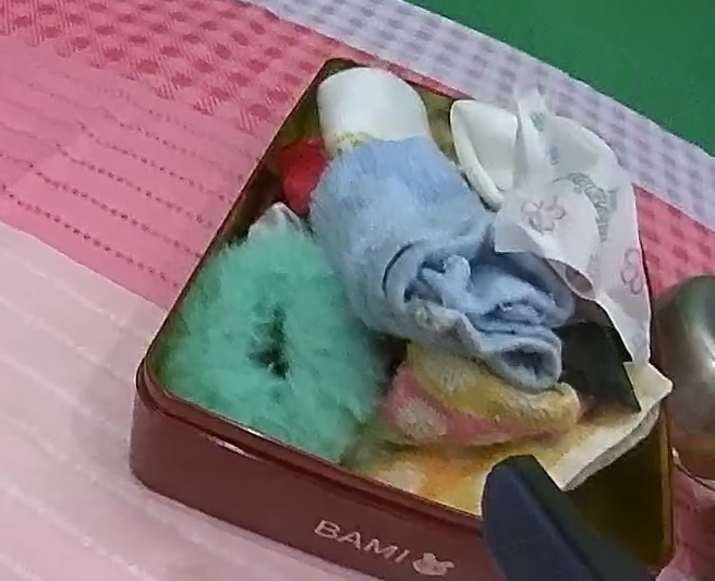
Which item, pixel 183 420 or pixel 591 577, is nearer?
pixel 591 577

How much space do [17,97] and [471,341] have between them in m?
0.275

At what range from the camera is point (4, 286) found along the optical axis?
9.05 inches

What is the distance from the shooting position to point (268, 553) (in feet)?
0.641

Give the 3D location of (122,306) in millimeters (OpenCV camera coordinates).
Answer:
(-88, 6, 242)

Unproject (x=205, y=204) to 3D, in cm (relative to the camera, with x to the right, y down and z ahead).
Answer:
(-6.8, -3.9, 29.6)

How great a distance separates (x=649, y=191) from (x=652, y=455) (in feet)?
0.947

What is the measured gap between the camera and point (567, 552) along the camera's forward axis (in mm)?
89

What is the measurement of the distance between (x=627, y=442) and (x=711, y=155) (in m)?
0.437

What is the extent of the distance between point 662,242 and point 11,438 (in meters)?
0.386

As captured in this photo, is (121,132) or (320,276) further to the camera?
(121,132)

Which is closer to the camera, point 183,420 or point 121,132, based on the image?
point 183,420

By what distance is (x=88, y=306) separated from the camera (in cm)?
23.7

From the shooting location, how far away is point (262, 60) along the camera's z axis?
0.409 metres

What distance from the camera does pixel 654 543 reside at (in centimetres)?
18.9

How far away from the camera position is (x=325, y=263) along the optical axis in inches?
8.85

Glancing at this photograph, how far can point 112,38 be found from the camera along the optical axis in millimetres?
382
